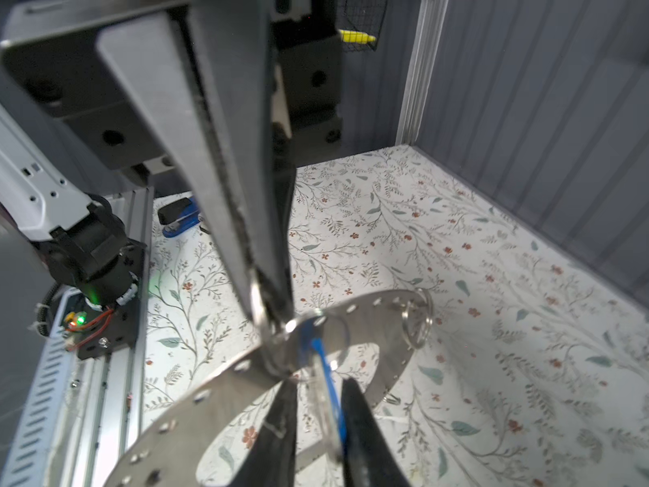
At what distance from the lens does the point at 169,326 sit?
15.92 inches

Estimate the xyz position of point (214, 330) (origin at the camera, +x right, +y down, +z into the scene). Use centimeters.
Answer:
(-16.1, 11.9, 40.1)

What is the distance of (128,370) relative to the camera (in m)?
0.365

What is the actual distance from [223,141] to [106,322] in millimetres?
459

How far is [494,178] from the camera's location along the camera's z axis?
64.7 cm

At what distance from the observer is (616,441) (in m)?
0.314

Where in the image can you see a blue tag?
(325, 370)

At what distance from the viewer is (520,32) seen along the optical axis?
514 millimetres

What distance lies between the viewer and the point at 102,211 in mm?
355

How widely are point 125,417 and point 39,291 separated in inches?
11.38

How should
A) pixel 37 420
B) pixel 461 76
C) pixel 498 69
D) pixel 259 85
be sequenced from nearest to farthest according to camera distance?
pixel 259 85 → pixel 37 420 → pixel 498 69 → pixel 461 76

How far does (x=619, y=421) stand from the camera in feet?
1.074

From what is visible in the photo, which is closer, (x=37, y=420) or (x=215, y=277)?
(x=37, y=420)

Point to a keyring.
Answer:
(417, 321)

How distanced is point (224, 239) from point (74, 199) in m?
0.392

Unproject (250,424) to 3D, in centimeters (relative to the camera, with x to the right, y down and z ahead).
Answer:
(-8.7, 19.6, 32.1)

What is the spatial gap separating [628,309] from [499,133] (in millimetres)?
377

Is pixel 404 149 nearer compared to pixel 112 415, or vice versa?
pixel 112 415

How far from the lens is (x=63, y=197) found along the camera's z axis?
1.047ft
